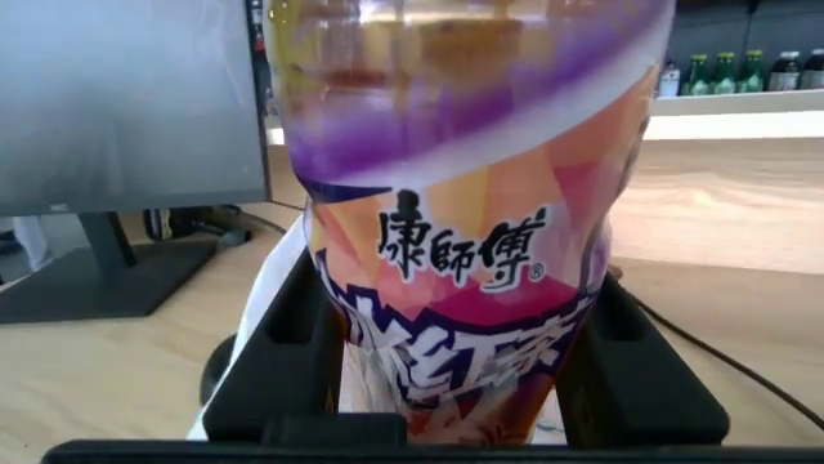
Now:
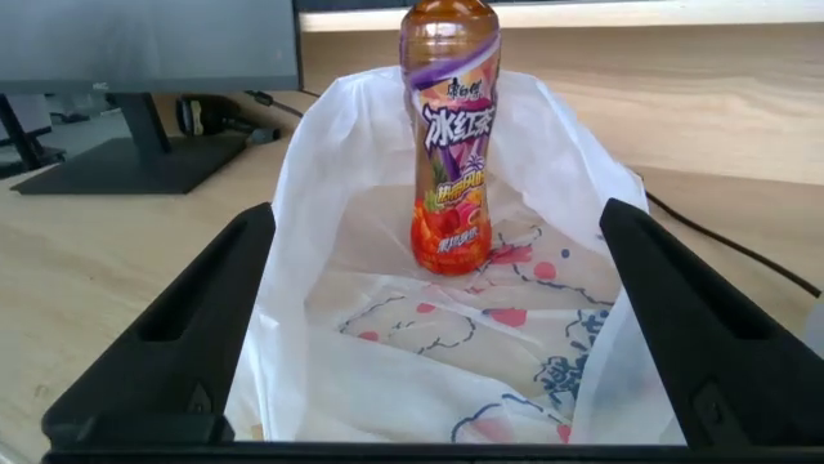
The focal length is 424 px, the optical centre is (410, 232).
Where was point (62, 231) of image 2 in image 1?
[2, 376]
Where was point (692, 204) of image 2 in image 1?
[673, 300]
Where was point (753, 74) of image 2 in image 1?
[712, 169]
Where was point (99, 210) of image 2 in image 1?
[49, 344]
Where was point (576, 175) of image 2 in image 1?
hidden
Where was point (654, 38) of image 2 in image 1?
hidden
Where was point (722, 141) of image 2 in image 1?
[692, 231]
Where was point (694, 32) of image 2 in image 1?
hidden
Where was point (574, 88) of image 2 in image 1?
hidden
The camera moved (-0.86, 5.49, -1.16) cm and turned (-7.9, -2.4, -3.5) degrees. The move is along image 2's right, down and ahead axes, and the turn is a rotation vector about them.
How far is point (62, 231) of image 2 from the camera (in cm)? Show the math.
Same point in image 1: (2, 376)
Lens distortion: small
Corrected for the turn = (2, 376) rotated by (7.9, 2.4, 3.5) degrees = (41, 287)
Shift in y = 287 - 231 = 56 px
Pixels from centre = 287 - 232 = 55 px
Depth = (focal length * move down - pixels from centre * move ahead) / shift = (424 * 5.49 - 55 * (-1.16)) / 56 = (2327.76 - (-63.8)) / 56 = 2391.56 / 56 = 42.7 cm
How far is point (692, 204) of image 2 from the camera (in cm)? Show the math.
Same point in image 1: (673, 300)
Lens distortion: small
Corrected for the turn = (673, 300) rotated by (7.9, 2.4, 3.5) degrees = (691, 259)
Shift in y = 259 - 204 = 55 px
Pixels from centre = 259 - 232 = 27 px
Depth = (focal length * move down - pixels from centre * move ahead) / shift = (424 * 5.49 - 27 * (-1.16)) / 55 = (2327.76 - (-31.32)) / 55 = 2359.08 / 55 = 42.9 cm
